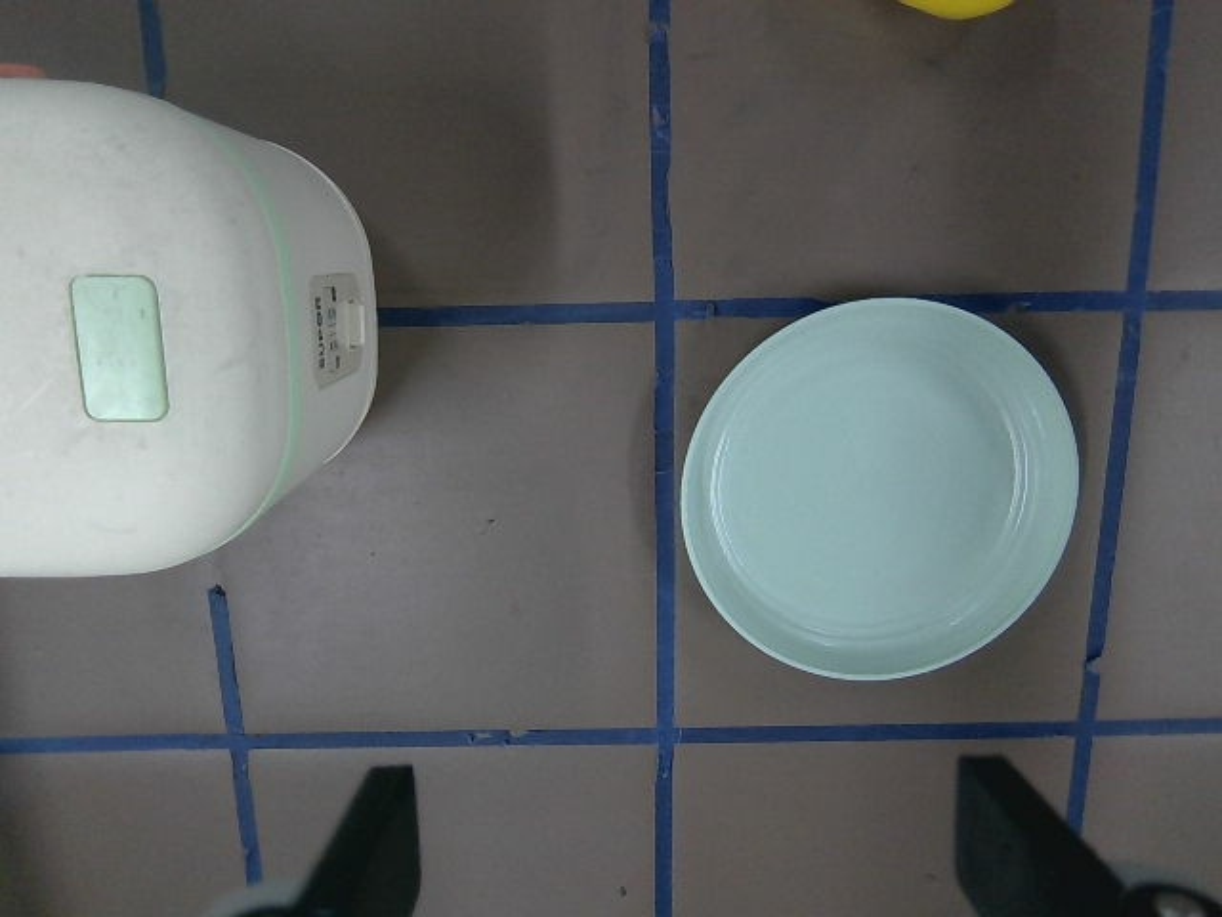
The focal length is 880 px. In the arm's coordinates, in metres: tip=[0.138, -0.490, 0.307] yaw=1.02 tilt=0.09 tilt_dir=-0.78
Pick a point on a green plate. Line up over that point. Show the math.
Green plate: pixel (881, 472)
Going straight down, the gripper lands at: (651, 464)
Offset right in the image ≈ 0.120 m
Offset up in the image ≈ -0.004 m
Image right, in the arm's axes = (cos(yaw), sin(yaw)) = (cos(1.02), sin(1.02)) = (0.523, 0.852)
Image up, in the arm's axes = (-sin(yaw), cos(yaw)) = (-0.852, 0.523)
Move = offset right · image right + offset up · image up = 0.120 · (0.523, 0.852) + (-0.004) · (-0.852, 0.523) = (0.066, 0.100) m
Goal = tip + move = (0.138, -0.490) + (0.066, 0.100) = (0.204, -0.390) m
Distance to move = √(0.066² + 0.100²) = 0.120 m
Lined up before the move (within 0.02 m)? 0.120 ≥ 0.02, so no
